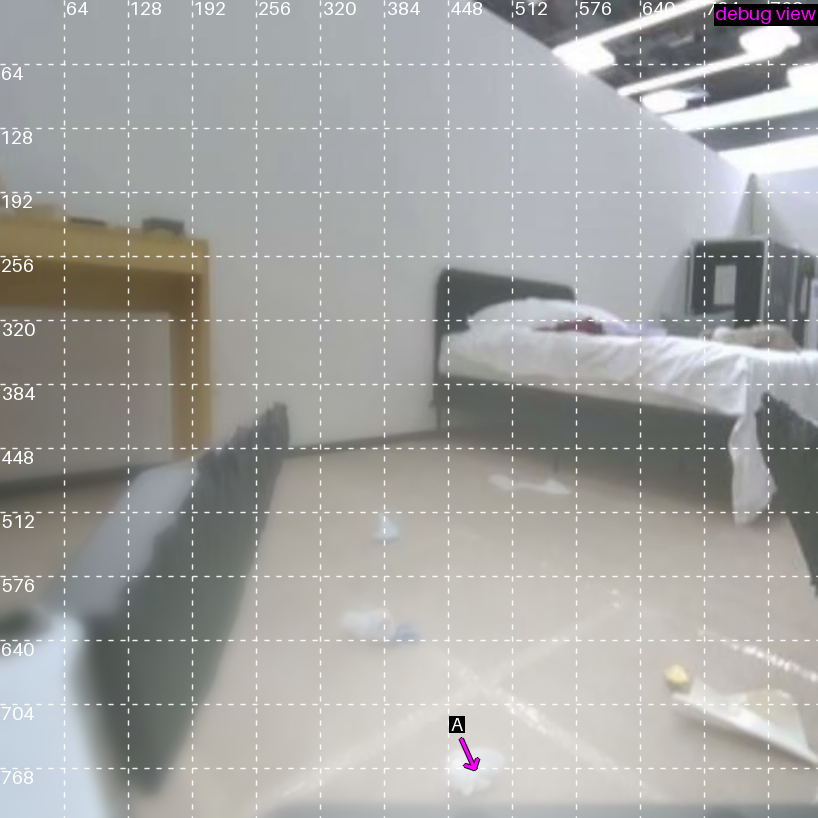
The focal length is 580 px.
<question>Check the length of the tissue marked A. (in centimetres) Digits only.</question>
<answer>11</answer>
